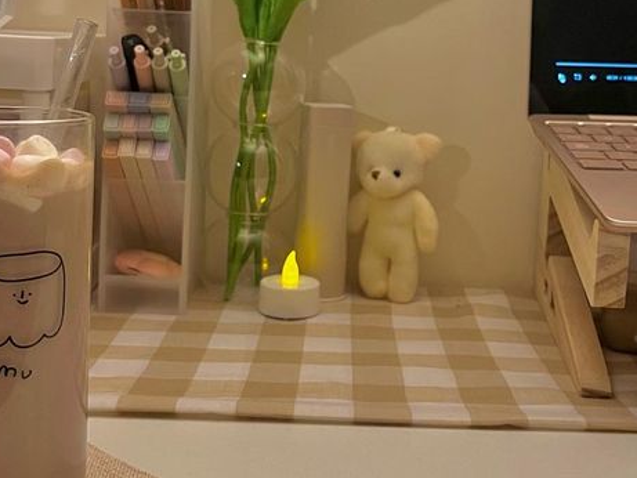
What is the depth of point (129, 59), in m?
0.884
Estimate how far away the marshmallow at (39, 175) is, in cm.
46.5
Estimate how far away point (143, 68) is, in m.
0.877
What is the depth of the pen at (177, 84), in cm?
89.6
